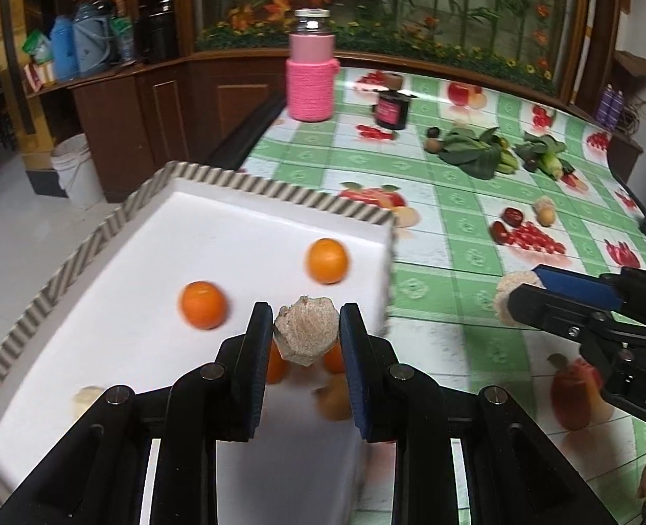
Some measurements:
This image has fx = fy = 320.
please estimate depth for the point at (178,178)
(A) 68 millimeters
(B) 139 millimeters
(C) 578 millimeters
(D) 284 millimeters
D

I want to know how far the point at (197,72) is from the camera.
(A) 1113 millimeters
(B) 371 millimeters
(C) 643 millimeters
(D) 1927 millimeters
A

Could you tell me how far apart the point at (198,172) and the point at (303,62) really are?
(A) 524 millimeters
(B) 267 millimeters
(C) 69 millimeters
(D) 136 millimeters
B

